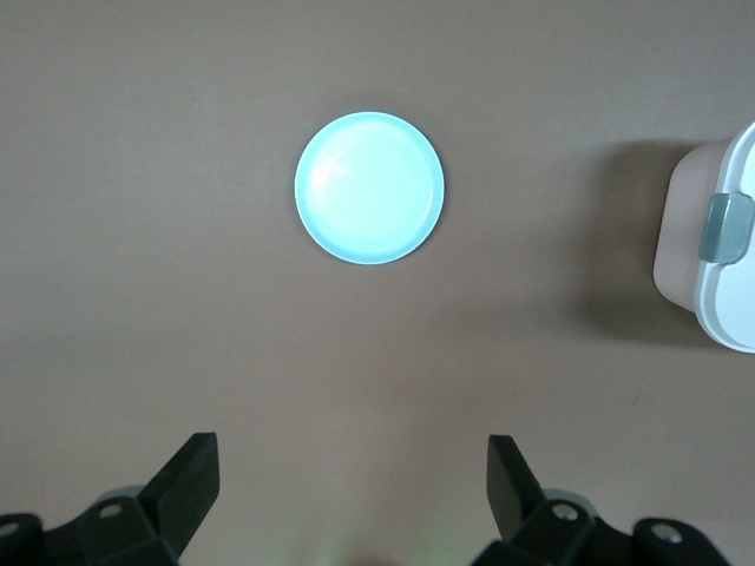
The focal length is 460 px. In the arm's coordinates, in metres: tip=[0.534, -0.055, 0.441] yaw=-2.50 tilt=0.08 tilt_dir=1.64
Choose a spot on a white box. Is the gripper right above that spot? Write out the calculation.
White box: pixel (720, 255)
Going straight down, the gripper lands at: (388, 282)
Gap right in the image: about 0.318 m
Gap up in the image: about 0.043 m
Image right, in the arm's axes = (cos(yaw), sin(yaw)) = (cos(-2.50), sin(-2.50)) = (-0.801, -0.598)
Image up, in the arm's axes = (-sin(yaw), cos(yaw)) = (0.598, -0.801)
Move = gap right * image right + gap up * image up = 0.318 * (-0.801, -0.598) + 0.043 * (0.598, -0.801) = (-0.229, -0.225) m
Goal = tip + move = (0.534, -0.055) + (-0.229, -0.225) = (0.305, -0.280) m
Distance to move = sqrt((-0.229)^2 + (-0.225)^2) = 0.321 m
Lined up (within 0.02 m)? 0.321 >= 0.02, so no
